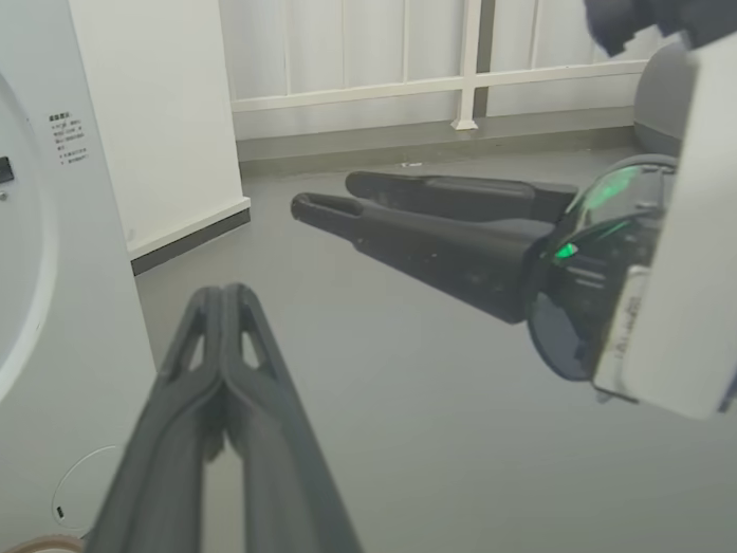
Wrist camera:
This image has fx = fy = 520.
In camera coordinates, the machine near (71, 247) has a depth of 46cm.
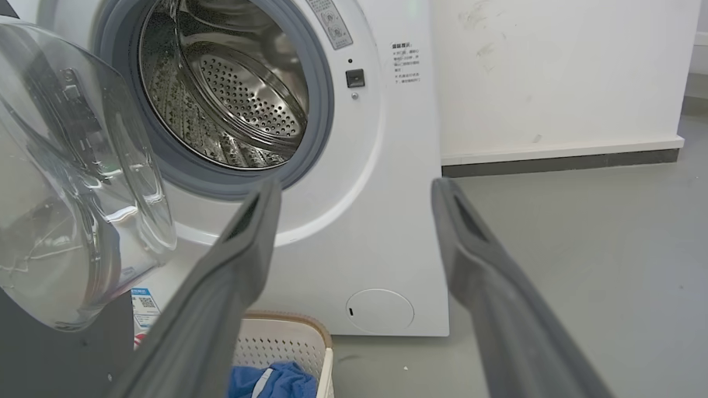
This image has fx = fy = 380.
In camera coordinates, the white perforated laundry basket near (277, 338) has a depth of 63cm.
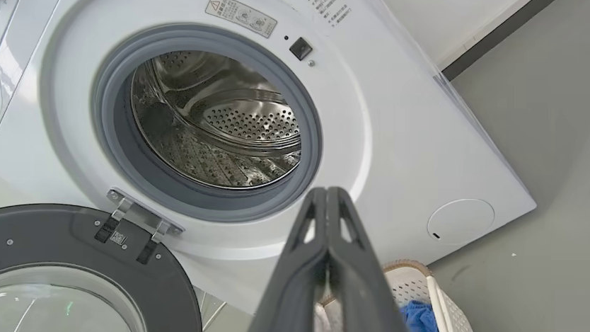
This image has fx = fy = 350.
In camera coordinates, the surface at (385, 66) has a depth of 43cm.
